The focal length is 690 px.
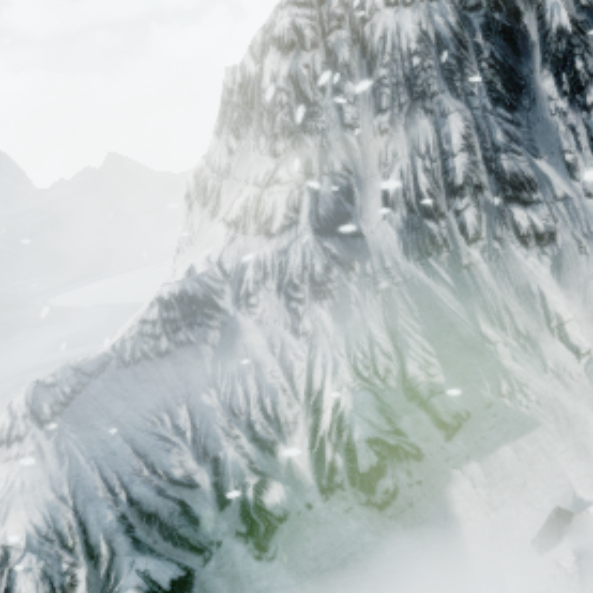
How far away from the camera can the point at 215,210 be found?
24.2 ft

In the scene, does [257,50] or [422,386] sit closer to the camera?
[422,386]

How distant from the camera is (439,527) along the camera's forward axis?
4265 mm

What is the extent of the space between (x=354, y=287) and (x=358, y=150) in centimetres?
161

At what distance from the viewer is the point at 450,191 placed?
6087mm

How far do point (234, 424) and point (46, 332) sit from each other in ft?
32.0

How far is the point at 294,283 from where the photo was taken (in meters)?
5.81

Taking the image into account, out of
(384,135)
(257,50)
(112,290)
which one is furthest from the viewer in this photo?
(112,290)

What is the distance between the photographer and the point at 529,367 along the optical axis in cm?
512

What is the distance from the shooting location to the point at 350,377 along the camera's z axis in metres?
5.13

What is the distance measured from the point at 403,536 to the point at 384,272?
7.54ft

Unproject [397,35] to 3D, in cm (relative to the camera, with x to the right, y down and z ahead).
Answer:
(103, -268, 681)

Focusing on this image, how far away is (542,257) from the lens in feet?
18.8

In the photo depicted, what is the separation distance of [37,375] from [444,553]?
23.7 ft

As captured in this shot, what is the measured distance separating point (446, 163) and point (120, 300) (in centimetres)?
1176

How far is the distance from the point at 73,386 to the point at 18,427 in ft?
1.64

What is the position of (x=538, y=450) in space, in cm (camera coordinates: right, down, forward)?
(158, 99, 455)

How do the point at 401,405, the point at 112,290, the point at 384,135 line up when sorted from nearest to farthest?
the point at 401,405, the point at 384,135, the point at 112,290

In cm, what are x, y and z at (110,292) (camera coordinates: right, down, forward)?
(-512, -18, 1889)

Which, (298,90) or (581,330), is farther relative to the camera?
(298,90)

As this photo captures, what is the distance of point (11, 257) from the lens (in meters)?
26.8

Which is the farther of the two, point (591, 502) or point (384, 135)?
point (384, 135)

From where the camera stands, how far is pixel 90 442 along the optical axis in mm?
4914
